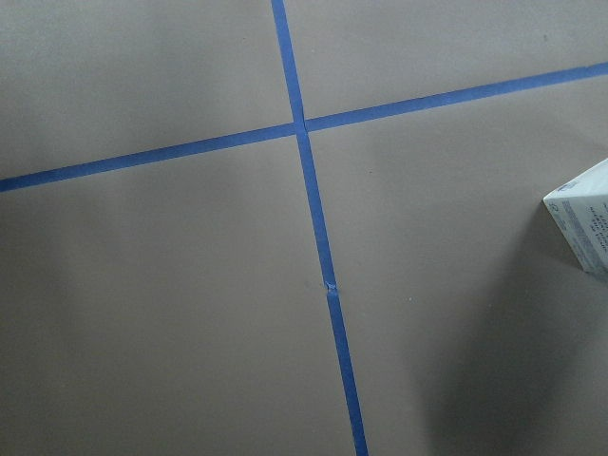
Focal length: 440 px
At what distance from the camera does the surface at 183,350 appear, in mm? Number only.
364
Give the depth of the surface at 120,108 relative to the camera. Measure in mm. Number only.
358
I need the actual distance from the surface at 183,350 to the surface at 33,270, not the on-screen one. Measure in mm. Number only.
141
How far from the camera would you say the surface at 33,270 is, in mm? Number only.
364
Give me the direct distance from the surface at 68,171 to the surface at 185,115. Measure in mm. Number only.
106
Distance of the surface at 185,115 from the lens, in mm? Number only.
357
